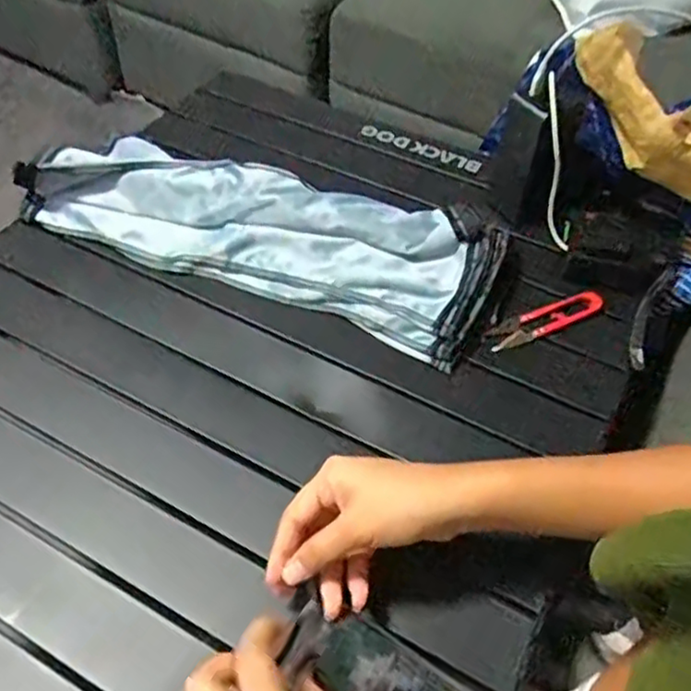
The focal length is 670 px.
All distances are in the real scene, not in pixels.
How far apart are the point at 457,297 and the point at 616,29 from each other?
279 millimetres

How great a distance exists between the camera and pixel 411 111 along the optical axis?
1.166 m

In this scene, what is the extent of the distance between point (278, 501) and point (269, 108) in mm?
1068

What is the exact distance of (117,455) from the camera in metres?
0.524

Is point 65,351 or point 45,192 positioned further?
point 45,192

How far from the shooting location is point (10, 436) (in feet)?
1.716

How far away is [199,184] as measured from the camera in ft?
2.164

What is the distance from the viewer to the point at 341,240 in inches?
24.81

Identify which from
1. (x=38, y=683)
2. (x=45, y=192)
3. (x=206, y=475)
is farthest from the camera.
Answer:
(x=45, y=192)

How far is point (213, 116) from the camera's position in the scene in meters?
1.471

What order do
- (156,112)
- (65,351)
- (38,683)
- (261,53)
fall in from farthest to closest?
(156,112) > (261,53) > (65,351) > (38,683)

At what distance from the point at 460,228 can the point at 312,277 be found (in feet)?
0.473

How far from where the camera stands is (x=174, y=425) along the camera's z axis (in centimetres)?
53.6

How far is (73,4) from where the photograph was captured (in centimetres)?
144.9

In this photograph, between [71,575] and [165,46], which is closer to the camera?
[71,575]

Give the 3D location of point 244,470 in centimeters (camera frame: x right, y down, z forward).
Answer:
(-7.7, 9.5, 51.4)

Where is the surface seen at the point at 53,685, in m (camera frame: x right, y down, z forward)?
(-0.178, 0.208, 0.416)

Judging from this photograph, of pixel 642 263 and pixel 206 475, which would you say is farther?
pixel 642 263

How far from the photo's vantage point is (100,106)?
1570 millimetres

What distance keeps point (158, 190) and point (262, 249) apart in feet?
0.427

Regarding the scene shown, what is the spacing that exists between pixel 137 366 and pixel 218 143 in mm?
1069

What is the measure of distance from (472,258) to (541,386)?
13.2 centimetres

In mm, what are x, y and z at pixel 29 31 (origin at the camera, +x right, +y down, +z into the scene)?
(-727, -721, 1533)
